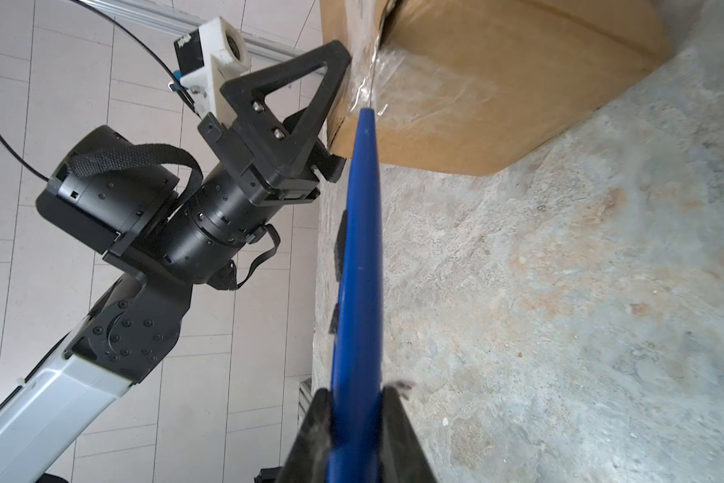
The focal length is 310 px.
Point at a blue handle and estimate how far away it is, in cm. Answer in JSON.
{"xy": [357, 348], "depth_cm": 8.3}
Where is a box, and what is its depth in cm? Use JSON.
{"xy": [494, 31], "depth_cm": 14.1}
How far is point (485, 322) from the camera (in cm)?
27.6
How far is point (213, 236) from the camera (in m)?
0.238
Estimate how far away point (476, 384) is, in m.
0.281
